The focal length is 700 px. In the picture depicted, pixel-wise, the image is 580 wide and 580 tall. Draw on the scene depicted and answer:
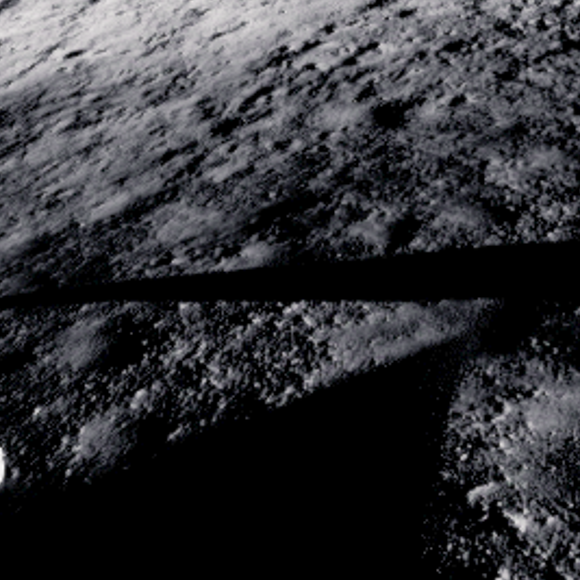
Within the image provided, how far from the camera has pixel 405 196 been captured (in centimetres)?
839

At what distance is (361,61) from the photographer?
53.5 feet

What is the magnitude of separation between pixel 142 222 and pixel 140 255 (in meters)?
1.49

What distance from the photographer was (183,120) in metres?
14.0

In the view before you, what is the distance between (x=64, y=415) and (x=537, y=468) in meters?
3.23

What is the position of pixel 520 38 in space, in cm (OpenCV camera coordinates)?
(568, -615, 1683)

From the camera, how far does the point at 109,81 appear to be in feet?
56.7

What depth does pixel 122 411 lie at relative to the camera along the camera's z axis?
15.9 ft

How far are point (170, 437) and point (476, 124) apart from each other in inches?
325

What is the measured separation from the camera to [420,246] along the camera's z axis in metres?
6.89

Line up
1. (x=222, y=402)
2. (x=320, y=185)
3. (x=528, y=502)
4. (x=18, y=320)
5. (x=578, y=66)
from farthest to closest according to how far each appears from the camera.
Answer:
1. (x=578, y=66)
2. (x=320, y=185)
3. (x=18, y=320)
4. (x=222, y=402)
5. (x=528, y=502)

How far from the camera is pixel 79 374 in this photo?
5.46 metres

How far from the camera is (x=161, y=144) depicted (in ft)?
42.1

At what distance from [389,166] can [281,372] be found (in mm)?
5446

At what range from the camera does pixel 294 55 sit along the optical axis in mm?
17600

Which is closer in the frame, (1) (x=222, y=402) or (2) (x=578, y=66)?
(1) (x=222, y=402)

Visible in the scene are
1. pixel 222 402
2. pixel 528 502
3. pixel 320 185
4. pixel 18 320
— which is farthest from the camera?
pixel 320 185

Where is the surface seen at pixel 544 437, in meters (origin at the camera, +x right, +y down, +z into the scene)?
(1.29, 0.75, 3.42)

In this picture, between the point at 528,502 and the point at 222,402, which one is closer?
the point at 528,502

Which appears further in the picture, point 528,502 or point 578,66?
point 578,66

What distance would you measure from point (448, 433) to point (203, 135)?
1031 cm

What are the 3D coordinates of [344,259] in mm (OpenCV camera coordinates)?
(570, -301, 6975)

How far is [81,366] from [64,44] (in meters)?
17.5
